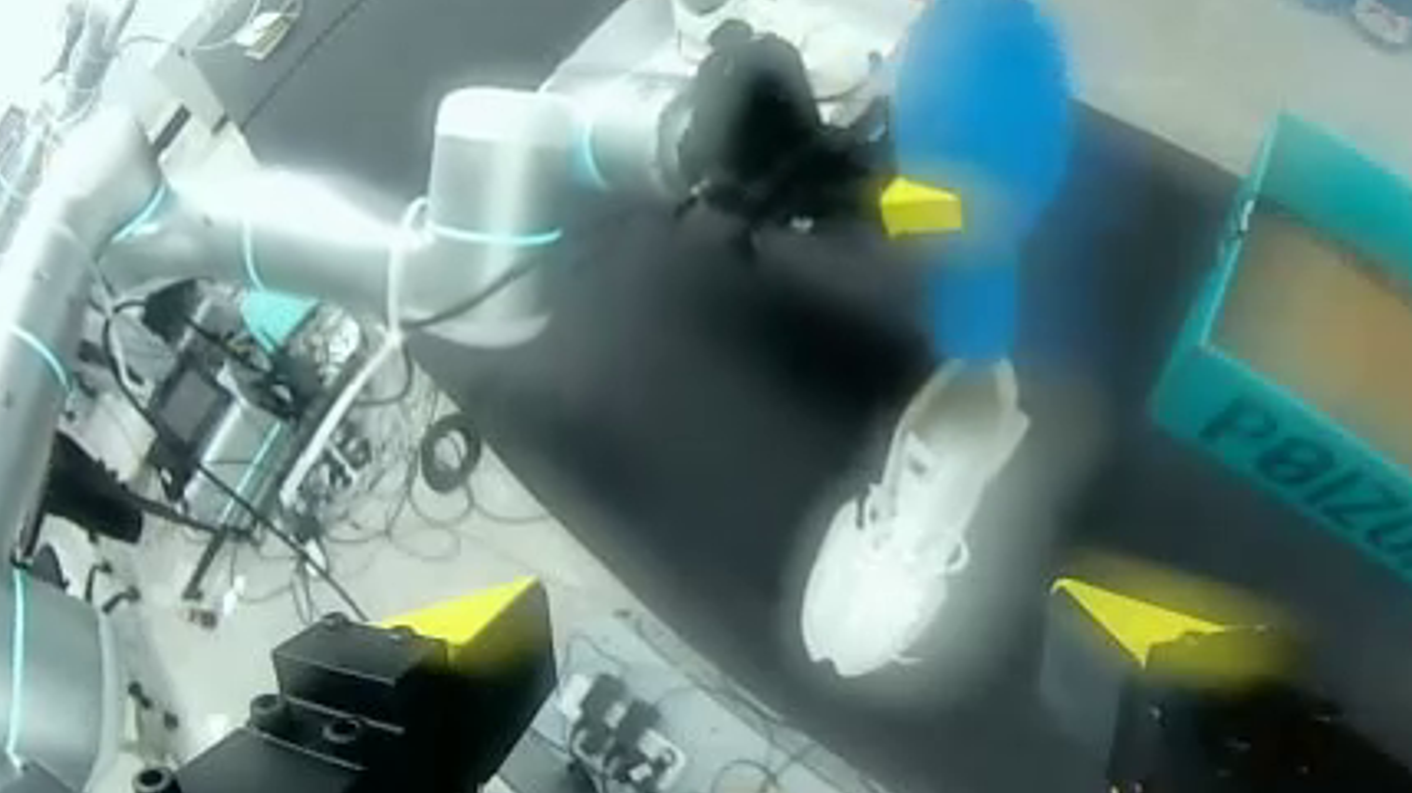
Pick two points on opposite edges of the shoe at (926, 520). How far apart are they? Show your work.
Real span ≈ 8.6 cm
Endpoints: (866, 490), (966, 540)
Span in the image = √((966 − 866)² + (540 − 490)²) = 112 px
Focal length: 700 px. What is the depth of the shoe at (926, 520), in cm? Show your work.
Distance = focal length × real span ÷ span in the image = 700 × 8.6 ÷ 112 = 53.8 cm
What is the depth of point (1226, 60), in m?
1.684
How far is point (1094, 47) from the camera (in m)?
1.793
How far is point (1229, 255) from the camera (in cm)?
46.9
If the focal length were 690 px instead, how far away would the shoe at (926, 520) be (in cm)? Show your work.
Distance = focal length × real span ÷ span in the image = 690 × 8.6 ÷ 112 = 53.0 cm
